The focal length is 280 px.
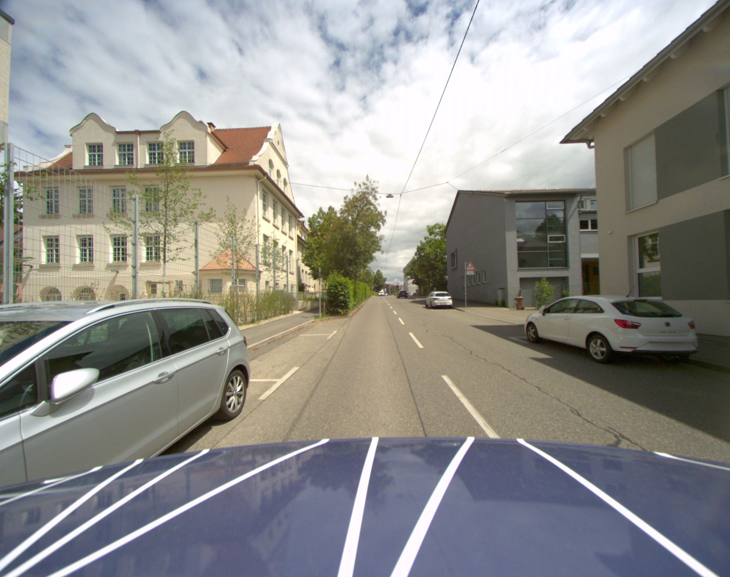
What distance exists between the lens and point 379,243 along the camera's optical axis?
23948 mm

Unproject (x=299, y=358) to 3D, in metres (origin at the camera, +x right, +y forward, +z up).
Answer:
(-1.83, 7.82, -1.94)

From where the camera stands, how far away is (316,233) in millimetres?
45595

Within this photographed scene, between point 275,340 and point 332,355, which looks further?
point 275,340

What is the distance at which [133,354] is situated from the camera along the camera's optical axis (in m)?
2.47

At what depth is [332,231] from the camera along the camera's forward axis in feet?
69.2

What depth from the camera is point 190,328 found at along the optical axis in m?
3.32

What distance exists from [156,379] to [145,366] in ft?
0.62

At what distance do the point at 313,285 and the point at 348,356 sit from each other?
1963 inches

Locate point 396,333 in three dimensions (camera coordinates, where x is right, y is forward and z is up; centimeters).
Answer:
(132, 1198, -192)

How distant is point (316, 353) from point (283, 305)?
9.92 metres

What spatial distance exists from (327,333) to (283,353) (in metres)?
3.81

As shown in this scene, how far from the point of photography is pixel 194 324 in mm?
3370

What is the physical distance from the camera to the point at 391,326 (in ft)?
46.0

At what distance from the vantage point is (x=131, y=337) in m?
2.72

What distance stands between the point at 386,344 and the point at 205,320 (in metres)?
6.33

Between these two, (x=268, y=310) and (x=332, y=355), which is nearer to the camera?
(x=332, y=355)

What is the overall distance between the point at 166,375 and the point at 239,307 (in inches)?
401

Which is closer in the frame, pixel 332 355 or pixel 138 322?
pixel 138 322

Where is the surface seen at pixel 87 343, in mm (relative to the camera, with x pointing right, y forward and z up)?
(-2063, 2167, -409)

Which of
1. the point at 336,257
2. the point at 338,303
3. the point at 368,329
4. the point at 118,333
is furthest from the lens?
the point at 336,257

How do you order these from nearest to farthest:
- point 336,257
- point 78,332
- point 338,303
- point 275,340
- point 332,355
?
1. point 78,332
2. point 332,355
3. point 275,340
4. point 338,303
5. point 336,257

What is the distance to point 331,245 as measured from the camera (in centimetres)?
2199
